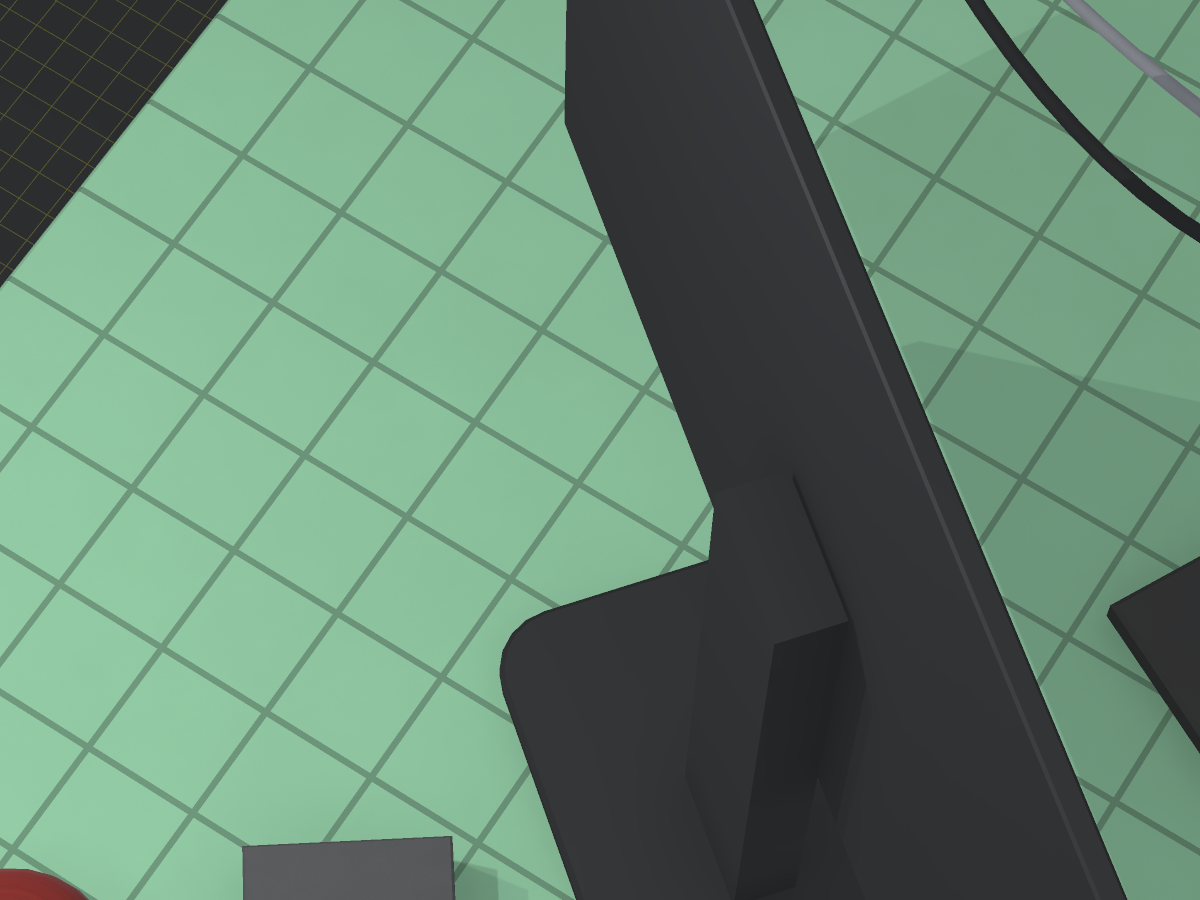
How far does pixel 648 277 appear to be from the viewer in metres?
1.411

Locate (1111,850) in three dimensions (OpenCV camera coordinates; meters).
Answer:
(0.196, 0.153, 1.503)

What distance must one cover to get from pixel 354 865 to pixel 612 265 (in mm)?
286

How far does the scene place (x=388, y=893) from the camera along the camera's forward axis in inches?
57.51

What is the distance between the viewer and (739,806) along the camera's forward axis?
4.582 ft

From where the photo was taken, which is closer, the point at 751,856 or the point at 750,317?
the point at 750,317

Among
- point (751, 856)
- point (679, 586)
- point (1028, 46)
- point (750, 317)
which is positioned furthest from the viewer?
point (1028, 46)

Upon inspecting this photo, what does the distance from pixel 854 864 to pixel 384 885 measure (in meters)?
0.197

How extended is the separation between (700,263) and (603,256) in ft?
0.981

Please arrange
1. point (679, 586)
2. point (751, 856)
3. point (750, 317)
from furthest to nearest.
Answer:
point (679, 586) → point (751, 856) → point (750, 317)

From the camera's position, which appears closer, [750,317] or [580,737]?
[750,317]

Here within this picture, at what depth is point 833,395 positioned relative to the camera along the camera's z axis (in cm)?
116.9

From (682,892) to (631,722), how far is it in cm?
7.1

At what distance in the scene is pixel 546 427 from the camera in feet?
5.161

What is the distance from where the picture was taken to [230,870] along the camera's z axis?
1494 millimetres

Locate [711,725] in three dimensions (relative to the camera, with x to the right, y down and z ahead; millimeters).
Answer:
(40, 99, 1403)

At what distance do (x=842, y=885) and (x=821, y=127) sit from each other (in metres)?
0.333

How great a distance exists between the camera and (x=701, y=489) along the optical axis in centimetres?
156.3

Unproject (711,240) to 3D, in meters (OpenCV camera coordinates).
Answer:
(0.036, -0.068, 1.279)

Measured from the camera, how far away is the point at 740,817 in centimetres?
140.2

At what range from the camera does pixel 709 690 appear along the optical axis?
1.385 metres
